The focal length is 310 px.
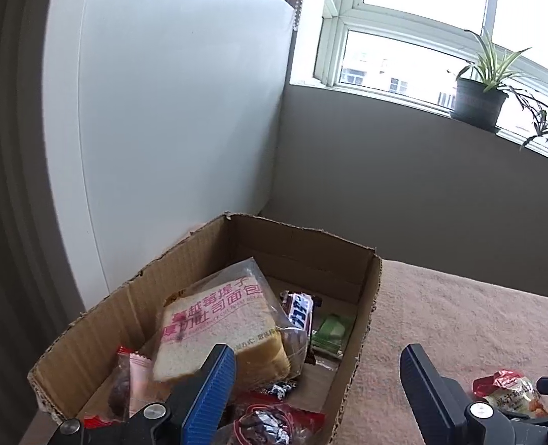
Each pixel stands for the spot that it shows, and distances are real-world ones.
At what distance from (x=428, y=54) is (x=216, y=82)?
1297mm

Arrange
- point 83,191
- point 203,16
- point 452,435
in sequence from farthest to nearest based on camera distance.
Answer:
point 203,16 → point 83,191 → point 452,435

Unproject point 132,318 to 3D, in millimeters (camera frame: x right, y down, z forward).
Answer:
(-114, 71, 220)

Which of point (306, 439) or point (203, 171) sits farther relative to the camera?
point (203, 171)

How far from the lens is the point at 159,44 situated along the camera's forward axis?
0.268 metres

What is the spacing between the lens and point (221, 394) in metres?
0.093

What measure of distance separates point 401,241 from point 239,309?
727 millimetres

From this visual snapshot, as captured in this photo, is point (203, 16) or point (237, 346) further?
point (203, 16)

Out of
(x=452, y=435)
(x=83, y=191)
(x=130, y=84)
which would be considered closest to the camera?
(x=452, y=435)

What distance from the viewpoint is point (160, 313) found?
25.0 centimetres

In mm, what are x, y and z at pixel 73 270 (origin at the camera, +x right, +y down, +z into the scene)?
(-166, 32, 217)

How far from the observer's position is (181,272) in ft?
0.898

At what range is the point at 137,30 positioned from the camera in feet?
0.751

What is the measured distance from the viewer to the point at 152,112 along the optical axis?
299mm

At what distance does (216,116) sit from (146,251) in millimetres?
225

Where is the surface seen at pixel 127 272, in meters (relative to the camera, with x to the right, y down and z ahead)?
(-0.159, 0.048, 0.306)

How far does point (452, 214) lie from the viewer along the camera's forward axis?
2.441 feet

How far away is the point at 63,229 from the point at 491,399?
0.370m

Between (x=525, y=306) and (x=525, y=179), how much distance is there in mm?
530

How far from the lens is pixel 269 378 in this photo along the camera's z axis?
15.9cm

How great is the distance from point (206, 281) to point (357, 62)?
1455 millimetres

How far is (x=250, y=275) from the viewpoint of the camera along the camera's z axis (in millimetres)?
225

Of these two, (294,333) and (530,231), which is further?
(530,231)
